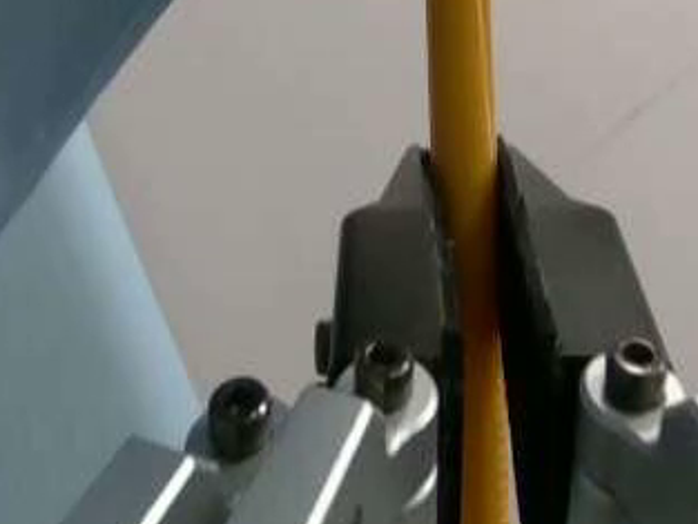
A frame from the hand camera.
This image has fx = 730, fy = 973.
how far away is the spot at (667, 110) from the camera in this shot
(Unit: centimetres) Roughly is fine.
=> 69 cm from the camera.
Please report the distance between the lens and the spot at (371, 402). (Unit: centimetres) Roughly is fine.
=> The spot at (371, 402) sits about 9 cm away.
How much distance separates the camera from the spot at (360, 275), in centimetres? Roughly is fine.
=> It's 10 cm away.
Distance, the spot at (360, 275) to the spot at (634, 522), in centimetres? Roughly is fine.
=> The distance is about 4 cm.
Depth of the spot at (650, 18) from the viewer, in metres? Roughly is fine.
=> 0.72 m from the camera.
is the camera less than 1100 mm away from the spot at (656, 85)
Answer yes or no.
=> yes
